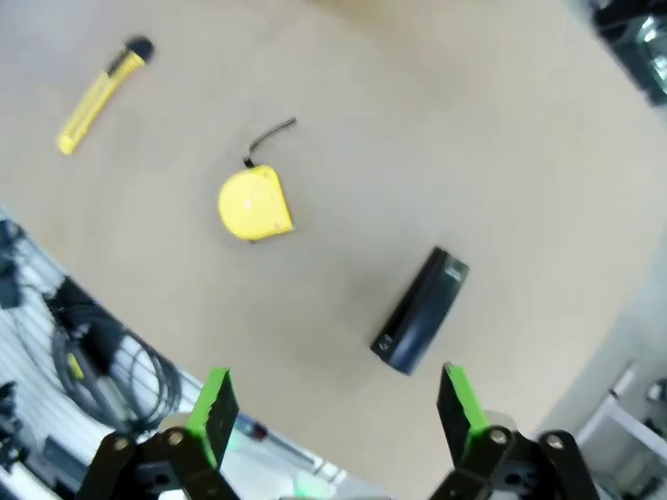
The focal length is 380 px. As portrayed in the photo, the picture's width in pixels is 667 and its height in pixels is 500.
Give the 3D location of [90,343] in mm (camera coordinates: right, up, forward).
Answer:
(-370, -124, 482)

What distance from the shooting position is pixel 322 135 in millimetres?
334

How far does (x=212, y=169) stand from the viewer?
0.334m

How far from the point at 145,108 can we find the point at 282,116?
141 mm

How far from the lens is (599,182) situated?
35.0 cm

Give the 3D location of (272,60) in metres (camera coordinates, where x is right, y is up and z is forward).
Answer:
(-0.058, 0.190, 0.320)

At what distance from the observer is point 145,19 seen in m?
0.304

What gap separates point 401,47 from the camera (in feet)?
1.057

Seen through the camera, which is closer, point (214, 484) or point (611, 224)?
point (214, 484)

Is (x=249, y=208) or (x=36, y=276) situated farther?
(x=36, y=276)

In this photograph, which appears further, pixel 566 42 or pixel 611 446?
pixel 611 446

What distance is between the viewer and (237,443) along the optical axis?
0.516 metres

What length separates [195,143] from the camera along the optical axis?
12.97 inches

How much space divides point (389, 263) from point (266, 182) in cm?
13.6

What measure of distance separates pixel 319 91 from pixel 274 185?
10.1cm

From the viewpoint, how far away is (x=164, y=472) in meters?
0.083

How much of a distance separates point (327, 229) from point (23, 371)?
2.078ft

